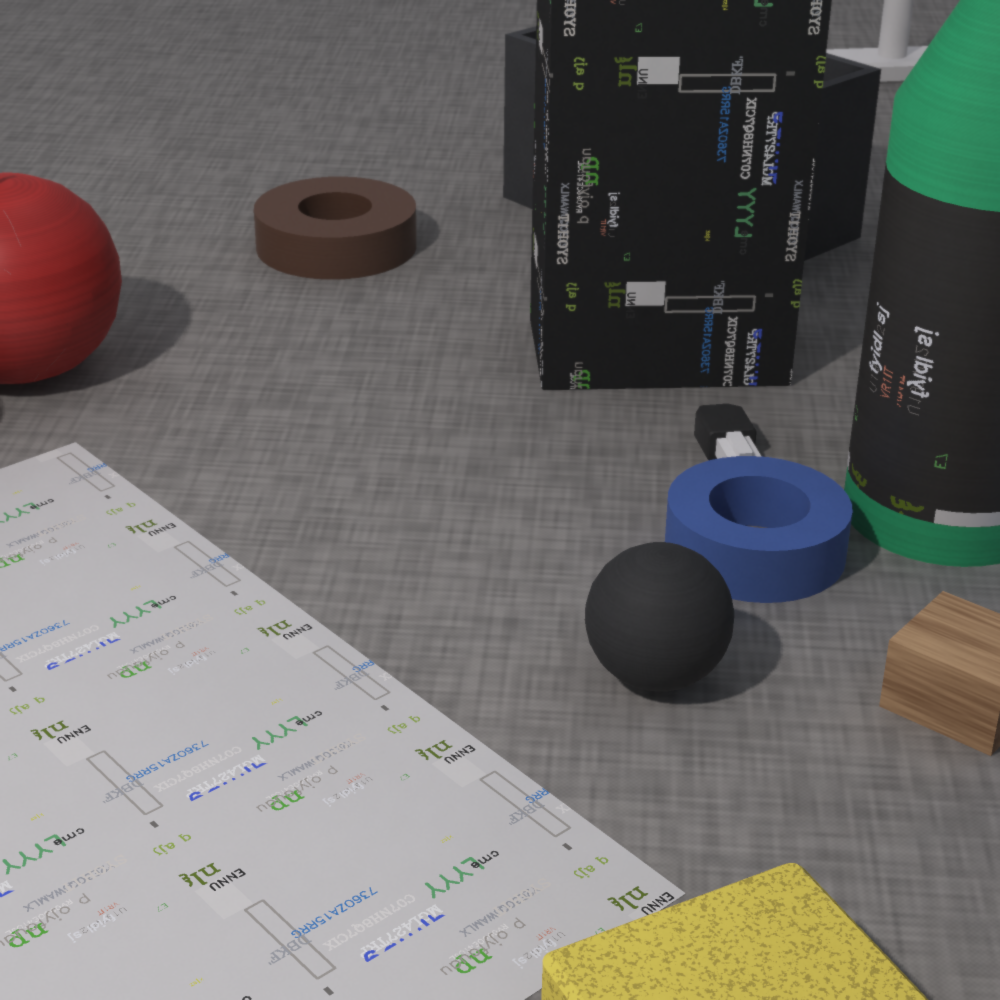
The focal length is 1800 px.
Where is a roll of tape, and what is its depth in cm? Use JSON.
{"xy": [762, 503], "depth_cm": 58.6}
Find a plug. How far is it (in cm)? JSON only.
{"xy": [724, 431], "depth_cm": 62.2}
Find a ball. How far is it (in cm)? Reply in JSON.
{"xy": [659, 616], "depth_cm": 48.7}
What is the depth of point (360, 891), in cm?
44.2
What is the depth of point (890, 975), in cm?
37.9
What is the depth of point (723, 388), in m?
0.674
